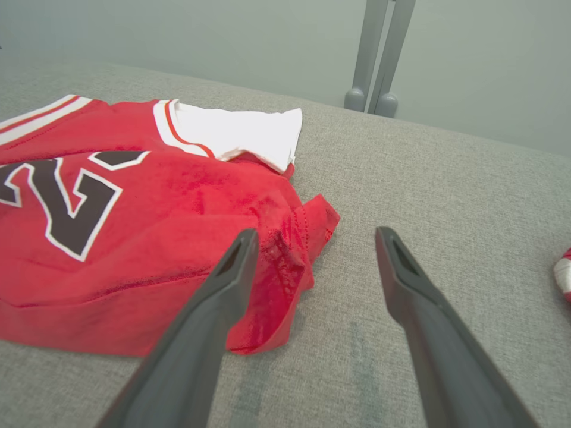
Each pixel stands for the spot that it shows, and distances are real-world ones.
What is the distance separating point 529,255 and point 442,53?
1.500 feet

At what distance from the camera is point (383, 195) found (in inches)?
8.90

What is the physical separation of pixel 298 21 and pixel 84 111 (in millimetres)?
440

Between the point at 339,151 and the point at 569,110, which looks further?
the point at 569,110

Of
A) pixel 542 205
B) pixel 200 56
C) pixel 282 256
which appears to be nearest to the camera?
pixel 282 256

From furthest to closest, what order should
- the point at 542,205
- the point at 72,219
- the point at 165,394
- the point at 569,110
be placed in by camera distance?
the point at 569,110 → the point at 542,205 → the point at 72,219 → the point at 165,394

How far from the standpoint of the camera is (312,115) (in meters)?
0.309

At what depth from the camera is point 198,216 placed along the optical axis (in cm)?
13.5

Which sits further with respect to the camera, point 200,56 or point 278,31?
point 200,56

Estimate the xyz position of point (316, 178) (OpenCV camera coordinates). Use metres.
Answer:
(0.026, -0.028, 0.236)

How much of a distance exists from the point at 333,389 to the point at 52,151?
217mm

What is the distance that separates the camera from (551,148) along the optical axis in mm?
552

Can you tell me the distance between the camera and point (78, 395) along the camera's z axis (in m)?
0.143

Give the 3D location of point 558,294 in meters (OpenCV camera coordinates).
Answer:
(0.178, 0.053, 0.175)

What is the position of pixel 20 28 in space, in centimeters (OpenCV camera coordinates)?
(-66.9, -47.0, 74.0)

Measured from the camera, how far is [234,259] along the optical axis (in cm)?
9.2

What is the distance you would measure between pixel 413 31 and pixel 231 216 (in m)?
0.540

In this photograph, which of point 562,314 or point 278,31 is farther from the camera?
point 278,31

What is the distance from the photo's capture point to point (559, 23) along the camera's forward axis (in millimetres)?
411

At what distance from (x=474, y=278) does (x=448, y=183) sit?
0.092 meters

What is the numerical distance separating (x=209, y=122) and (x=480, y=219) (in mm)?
232

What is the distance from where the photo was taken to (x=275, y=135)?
10.05 inches

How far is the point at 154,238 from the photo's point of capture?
0.416 ft
